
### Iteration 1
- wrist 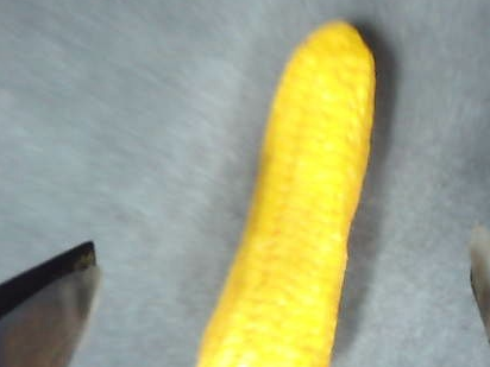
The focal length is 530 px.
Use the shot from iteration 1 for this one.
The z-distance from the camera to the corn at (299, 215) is 6in.

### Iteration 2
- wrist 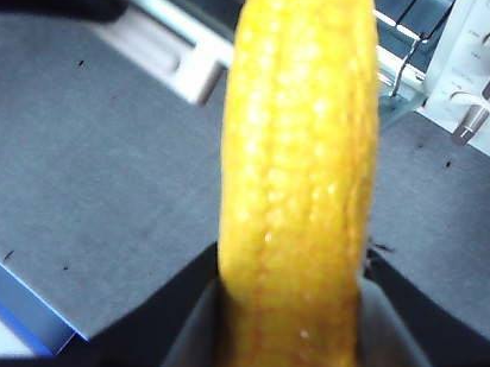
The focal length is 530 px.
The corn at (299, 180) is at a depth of 4in.
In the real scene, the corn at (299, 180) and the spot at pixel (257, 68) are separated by 1in, point to point.
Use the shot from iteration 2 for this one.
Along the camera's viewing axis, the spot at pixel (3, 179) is 17in out.

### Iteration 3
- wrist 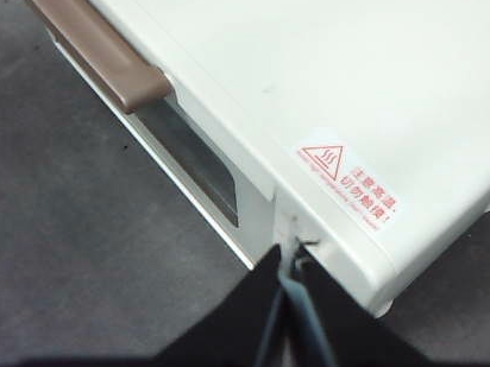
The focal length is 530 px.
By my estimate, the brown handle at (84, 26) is 11in from the camera.
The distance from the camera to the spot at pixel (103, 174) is 18in.
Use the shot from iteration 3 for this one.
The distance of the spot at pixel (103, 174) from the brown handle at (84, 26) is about 8in.
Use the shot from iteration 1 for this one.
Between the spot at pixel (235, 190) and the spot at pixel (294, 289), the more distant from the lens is the spot at pixel (235, 190).
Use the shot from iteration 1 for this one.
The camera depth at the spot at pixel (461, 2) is 7in.
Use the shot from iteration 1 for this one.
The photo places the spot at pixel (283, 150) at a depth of 7in.
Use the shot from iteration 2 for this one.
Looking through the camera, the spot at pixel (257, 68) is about 4in away.
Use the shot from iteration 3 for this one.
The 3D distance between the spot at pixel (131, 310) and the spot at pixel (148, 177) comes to 4in.
